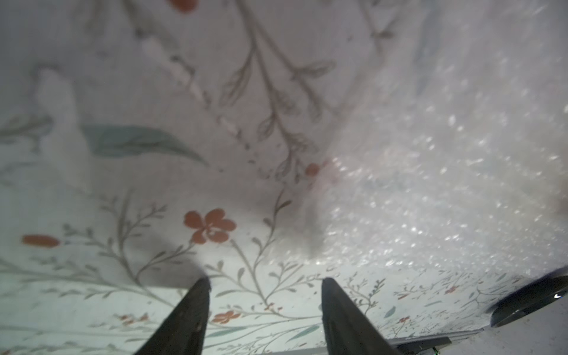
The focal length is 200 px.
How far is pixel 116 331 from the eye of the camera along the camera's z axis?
0.313 feet

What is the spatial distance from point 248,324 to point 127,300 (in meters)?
0.072

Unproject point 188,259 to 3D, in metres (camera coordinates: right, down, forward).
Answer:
(-0.032, 0.030, 0.076)

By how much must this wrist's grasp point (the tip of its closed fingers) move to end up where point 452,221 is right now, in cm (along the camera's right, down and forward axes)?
(10.0, -2.7, 1.5)

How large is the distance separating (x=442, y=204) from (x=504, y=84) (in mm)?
53

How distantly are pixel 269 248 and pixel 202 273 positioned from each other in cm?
2.9

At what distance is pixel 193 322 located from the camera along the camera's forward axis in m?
0.074

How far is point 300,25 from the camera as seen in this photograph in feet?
0.150

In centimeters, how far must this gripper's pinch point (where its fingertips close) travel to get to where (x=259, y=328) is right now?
5.9

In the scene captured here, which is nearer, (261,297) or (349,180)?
(349,180)

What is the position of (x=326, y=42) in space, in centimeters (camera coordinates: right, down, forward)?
(1.3, -3.1, 4.9)

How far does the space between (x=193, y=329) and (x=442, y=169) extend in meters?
0.117

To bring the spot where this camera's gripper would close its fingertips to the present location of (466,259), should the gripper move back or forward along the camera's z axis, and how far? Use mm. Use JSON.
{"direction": "forward", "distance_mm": 57}

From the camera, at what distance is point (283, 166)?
6.5cm

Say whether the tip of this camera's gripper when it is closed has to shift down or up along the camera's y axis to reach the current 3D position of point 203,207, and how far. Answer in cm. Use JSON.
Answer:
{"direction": "up", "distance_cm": 4.0}

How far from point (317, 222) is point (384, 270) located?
0.266ft

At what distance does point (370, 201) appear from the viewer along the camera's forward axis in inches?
3.30

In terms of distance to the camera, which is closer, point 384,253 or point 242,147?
point 242,147

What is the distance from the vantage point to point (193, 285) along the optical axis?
0.086 meters

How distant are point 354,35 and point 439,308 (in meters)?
0.322

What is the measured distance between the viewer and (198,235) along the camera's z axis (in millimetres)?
71

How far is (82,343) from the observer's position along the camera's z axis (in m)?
0.095

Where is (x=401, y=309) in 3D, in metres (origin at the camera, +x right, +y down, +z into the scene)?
(0.126, 0.122, 0.193)

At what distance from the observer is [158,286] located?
0.082 m

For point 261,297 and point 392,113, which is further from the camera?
point 261,297

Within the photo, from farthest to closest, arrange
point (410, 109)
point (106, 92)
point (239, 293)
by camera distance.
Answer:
point (239, 293) → point (410, 109) → point (106, 92)

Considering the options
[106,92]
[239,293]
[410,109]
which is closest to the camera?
[106,92]
